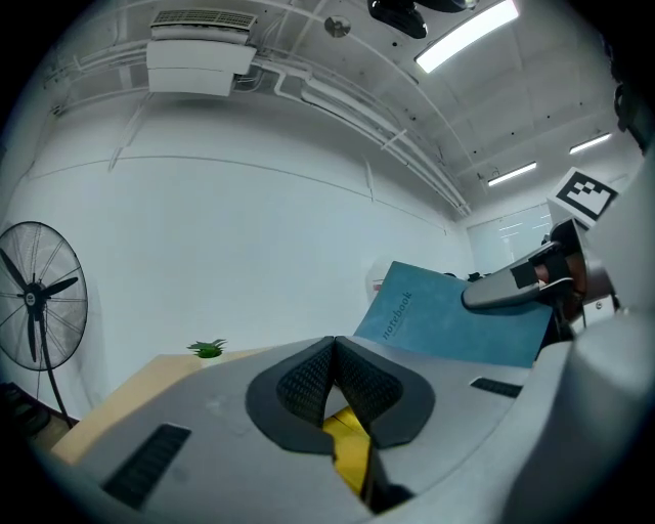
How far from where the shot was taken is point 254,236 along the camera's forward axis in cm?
96.4

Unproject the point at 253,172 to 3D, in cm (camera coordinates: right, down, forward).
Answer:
(-60.6, -69.9, 103.1)

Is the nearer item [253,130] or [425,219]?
[253,130]

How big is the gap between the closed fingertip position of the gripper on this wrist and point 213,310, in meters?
0.98

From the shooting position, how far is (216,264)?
81.0cm

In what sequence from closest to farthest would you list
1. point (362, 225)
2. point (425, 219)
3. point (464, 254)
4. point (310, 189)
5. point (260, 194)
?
point (260, 194) < point (310, 189) < point (362, 225) < point (425, 219) < point (464, 254)

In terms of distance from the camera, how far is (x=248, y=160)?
40.26 inches

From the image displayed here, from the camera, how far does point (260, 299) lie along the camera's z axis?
3.000 feet

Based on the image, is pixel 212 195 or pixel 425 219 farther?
pixel 425 219

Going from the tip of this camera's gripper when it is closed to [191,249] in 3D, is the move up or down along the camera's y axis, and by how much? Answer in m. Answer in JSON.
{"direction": "up", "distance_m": 0.130}

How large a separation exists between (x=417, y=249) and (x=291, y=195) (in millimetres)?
1847

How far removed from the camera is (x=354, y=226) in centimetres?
147.2

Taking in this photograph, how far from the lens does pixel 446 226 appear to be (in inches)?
124.54

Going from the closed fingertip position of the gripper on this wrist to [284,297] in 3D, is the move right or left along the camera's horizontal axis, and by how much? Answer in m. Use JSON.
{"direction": "left", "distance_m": 0.324}

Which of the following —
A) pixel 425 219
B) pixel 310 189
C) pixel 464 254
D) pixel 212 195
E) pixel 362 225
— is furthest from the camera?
pixel 464 254

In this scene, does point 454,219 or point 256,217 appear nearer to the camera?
point 256,217

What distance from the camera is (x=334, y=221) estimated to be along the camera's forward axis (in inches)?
53.11

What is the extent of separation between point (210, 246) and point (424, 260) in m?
2.53

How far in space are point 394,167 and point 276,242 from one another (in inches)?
95.18

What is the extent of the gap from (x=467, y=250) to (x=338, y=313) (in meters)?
4.42

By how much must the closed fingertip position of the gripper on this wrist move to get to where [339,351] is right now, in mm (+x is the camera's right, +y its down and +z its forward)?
(-2, 9, -11)

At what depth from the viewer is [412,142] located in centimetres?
148.5

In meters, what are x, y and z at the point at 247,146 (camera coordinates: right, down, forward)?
(-0.710, -0.976, 1.033)

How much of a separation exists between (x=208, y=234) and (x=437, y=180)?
3156mm

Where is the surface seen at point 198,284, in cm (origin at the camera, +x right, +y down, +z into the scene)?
(-77.6, 12.9, 73.4)

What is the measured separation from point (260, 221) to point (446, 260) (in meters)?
3.33

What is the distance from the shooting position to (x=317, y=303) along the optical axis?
111.9 cm
